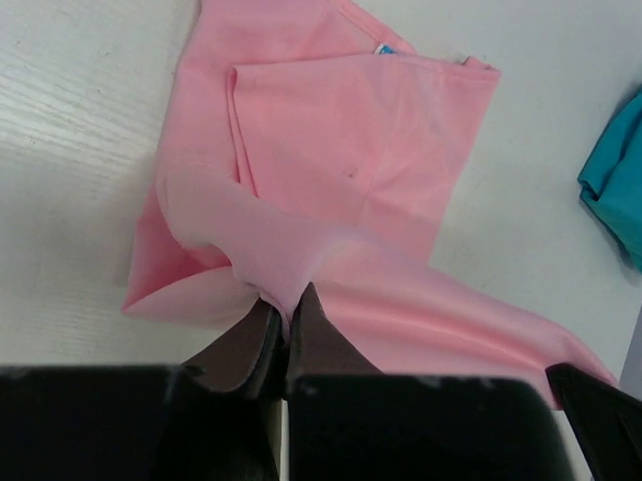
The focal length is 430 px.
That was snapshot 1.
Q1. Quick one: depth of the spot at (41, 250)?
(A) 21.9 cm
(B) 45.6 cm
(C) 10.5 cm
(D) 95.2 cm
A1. (A)

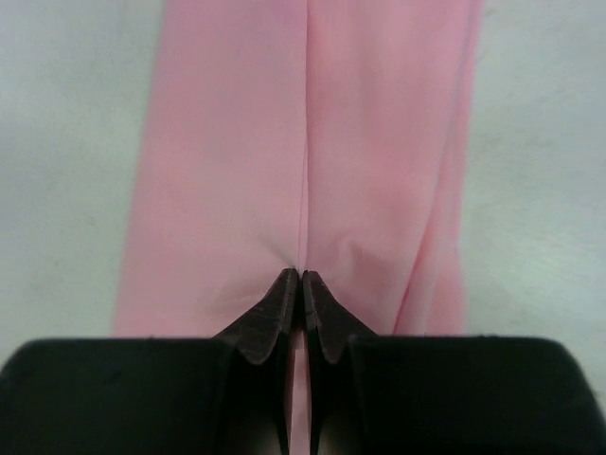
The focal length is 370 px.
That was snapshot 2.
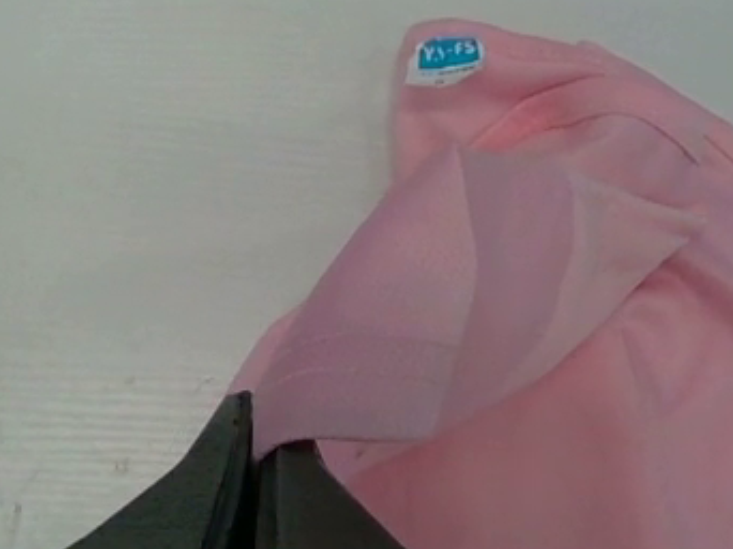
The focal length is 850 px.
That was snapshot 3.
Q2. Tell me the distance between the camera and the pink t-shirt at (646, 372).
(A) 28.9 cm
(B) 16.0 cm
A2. (A)

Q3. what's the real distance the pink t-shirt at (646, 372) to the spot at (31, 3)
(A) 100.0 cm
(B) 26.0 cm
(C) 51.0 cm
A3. (B)

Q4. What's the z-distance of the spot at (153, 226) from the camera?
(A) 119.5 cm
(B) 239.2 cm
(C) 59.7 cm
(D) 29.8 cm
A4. (D)

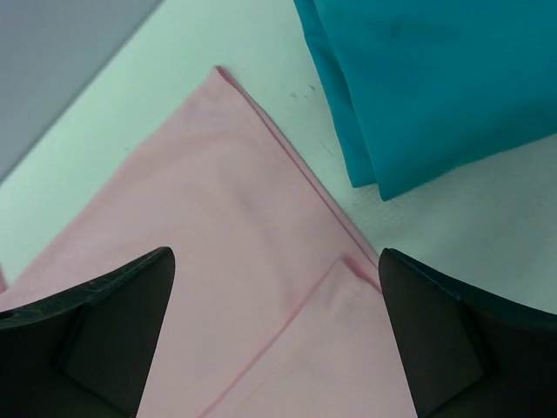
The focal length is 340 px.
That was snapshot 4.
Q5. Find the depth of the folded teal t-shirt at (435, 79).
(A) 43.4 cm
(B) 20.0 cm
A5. (B)

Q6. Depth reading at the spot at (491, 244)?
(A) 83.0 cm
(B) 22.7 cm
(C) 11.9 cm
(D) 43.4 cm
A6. (B)

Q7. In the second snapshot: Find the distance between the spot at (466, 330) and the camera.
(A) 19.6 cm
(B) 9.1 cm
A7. (A)

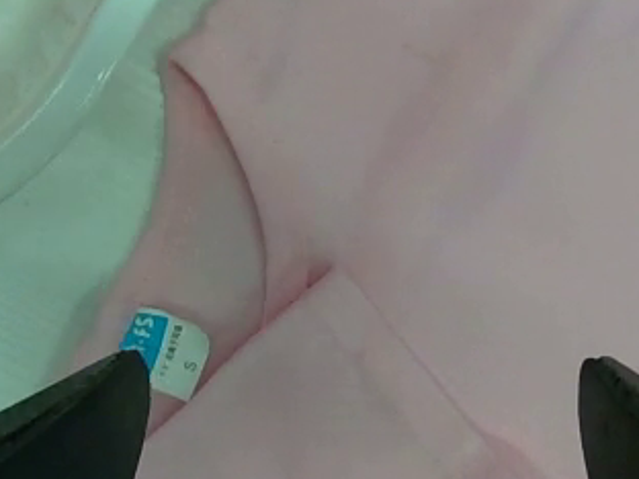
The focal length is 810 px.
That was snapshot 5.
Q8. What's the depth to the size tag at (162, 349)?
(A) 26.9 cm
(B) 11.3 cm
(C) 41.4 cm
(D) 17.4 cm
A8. (A)

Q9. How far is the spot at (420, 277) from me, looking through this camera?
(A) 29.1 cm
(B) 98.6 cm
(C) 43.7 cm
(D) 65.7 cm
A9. (A)

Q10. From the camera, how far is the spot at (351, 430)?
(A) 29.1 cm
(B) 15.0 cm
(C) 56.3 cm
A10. (A)

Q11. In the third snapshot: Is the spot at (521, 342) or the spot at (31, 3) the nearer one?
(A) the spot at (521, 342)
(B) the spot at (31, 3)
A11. (A)

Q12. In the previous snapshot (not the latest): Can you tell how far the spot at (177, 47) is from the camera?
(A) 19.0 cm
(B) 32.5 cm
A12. (B)

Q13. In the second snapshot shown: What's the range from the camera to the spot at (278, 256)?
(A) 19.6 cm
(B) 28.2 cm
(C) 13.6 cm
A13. (A)

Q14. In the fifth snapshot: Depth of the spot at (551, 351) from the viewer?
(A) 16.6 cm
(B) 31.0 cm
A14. (B)

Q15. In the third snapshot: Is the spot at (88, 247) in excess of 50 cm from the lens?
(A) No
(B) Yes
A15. (A)

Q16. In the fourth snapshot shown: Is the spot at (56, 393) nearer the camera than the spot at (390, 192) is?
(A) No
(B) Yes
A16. (B)

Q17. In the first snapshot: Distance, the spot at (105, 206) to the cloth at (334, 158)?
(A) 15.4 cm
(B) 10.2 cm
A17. (A)

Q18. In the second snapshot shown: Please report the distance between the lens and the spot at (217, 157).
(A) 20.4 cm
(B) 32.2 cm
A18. (A)

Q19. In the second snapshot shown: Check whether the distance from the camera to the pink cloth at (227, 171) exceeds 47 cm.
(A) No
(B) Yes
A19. (A)

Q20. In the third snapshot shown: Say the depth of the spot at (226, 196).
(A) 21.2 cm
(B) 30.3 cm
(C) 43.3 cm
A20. (B)

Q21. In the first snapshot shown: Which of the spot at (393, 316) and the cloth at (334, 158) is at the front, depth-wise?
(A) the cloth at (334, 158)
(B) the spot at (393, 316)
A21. (B)

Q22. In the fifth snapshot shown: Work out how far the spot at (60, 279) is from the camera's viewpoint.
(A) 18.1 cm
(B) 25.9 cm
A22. (B)

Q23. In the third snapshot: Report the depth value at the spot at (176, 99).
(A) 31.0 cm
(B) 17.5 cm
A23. (A)

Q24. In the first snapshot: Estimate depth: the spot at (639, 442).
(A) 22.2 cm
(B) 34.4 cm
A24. (A)

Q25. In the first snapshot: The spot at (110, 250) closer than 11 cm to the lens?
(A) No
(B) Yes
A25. (A)

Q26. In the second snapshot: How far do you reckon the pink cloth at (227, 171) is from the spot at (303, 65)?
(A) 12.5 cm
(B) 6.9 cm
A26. (B)

